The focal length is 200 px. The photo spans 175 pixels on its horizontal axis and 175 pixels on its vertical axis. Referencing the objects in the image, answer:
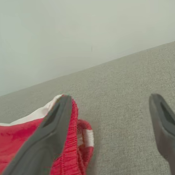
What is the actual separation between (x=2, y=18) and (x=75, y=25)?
0.703ft

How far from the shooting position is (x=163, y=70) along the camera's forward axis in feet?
0.992

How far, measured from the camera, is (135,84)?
0.302 meters

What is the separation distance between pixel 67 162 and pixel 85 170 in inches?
1.43

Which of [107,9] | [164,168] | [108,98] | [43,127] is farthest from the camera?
[107,9]

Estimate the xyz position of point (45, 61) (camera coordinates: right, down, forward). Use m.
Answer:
(-0.131, -0.082, 0.658)

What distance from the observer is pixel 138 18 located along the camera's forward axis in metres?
0.542

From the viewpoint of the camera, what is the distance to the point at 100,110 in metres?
0.282

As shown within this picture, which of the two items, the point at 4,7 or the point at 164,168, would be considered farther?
the point at 4,7

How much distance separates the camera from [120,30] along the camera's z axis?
0.569 m

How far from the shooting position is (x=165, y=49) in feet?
1.255

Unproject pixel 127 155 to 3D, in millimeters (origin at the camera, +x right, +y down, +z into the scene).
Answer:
(42, 72, 200)

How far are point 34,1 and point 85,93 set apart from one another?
36.9 centimetres

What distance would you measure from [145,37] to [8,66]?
44.9 cm

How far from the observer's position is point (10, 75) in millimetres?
701

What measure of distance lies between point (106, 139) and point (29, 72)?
0.515 metres

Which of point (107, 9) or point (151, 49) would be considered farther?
point (107, 9)

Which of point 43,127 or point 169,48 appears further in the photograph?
point 169,48

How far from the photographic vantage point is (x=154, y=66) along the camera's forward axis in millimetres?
330

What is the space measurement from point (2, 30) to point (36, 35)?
10.0 cm

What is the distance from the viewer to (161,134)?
0.268ft

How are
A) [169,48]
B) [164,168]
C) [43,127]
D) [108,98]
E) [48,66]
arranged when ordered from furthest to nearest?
[48,66]
[169,48]
[108,98]
[164,168]
[43,127]

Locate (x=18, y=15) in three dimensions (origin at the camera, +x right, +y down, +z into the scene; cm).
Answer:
(-19.4, -20.6, 60.2)
